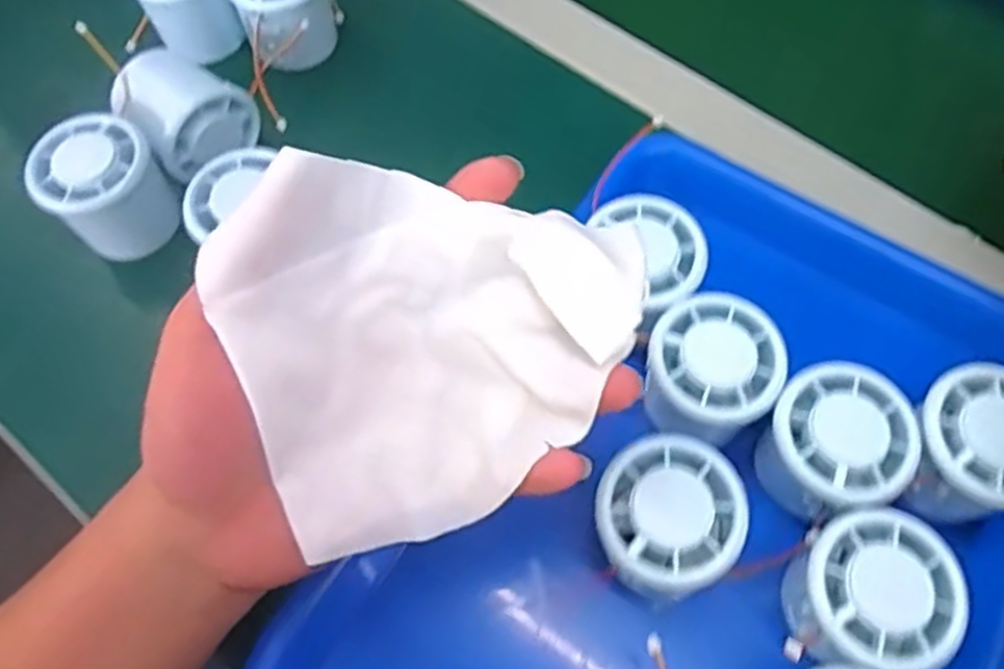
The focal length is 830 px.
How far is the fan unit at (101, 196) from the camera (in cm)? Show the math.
Edge pixels: (44, 134), (174, 236)
Physical size: about 8.5 cm
Size in the image = sqrt((174 - 44)^2 + (236 - 134)^2) = 165 px
Distance from the camera = focal length * physical size / size in the image = 830 * 8.5 / 165 = 42.8 cm
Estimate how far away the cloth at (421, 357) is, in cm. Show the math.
Edge pixels: (195, 289), (647, 289)
Physical size: about 15.6 cm
Size in the image = 647 - 195 = 452 px
Distance from the camera = focal length * physical size / size in the image = 830 * 15.6 / 452 = 28.6 cm
